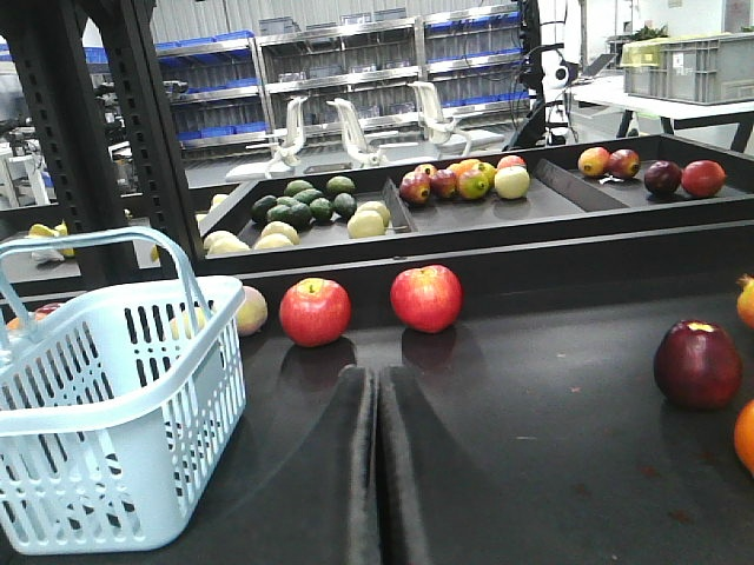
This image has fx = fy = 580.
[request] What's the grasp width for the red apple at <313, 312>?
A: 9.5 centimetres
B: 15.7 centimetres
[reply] A
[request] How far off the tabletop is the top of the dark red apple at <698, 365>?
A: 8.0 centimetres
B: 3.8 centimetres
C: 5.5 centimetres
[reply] A
